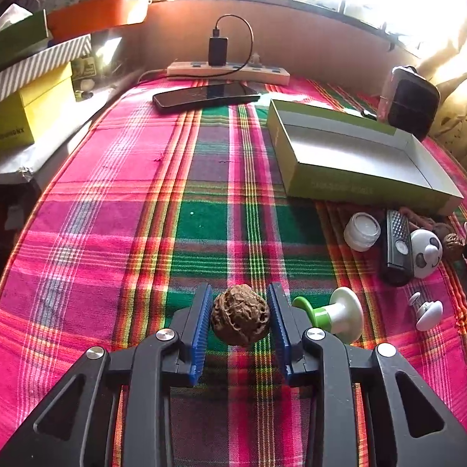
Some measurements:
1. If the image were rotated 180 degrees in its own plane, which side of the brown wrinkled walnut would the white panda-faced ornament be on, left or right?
left
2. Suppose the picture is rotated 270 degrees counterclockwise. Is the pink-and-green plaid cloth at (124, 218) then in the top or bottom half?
top
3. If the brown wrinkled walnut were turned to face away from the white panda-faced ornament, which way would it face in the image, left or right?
left
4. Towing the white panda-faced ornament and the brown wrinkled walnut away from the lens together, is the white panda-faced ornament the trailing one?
no
